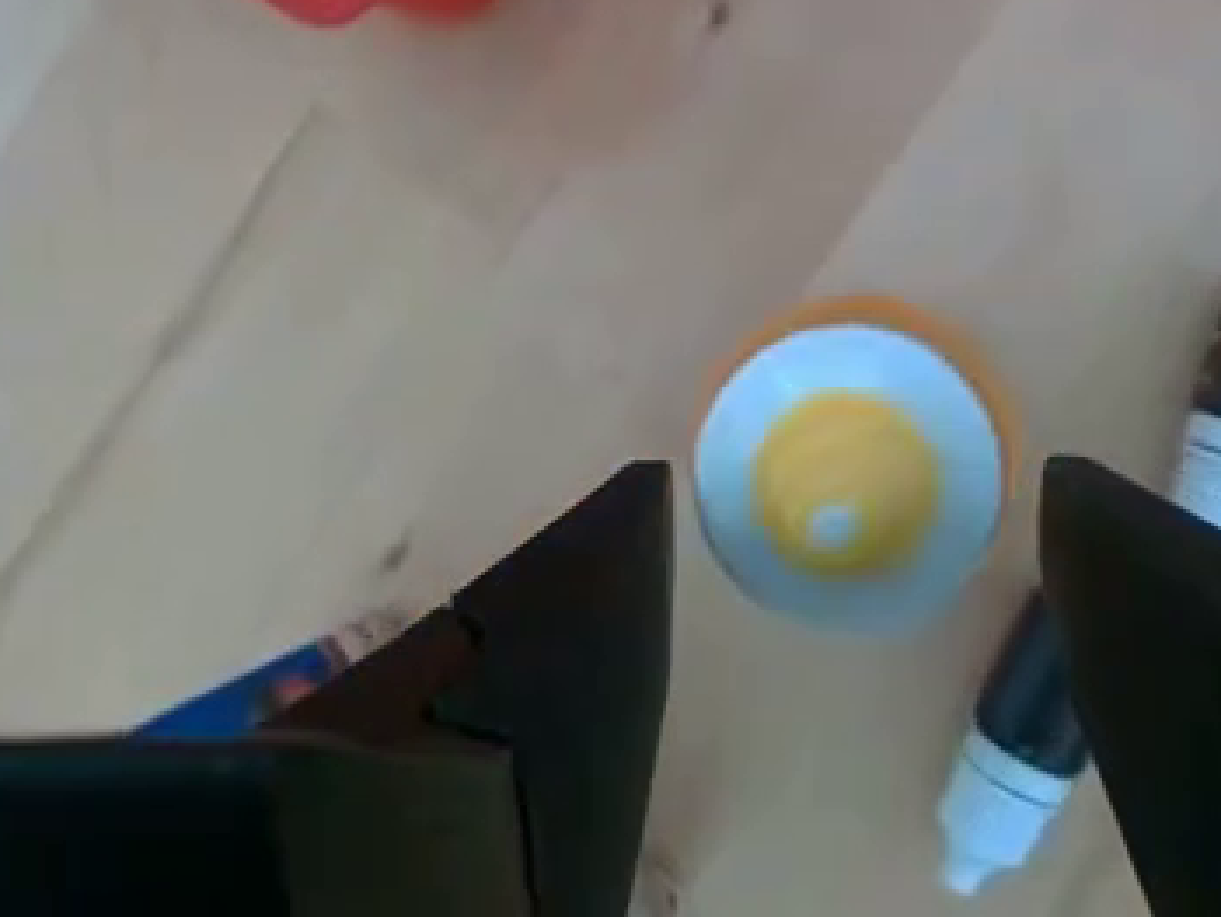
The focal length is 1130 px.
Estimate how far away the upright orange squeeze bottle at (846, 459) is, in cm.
9.8
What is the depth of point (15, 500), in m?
0.208
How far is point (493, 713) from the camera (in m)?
0.061
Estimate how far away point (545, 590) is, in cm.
7.7
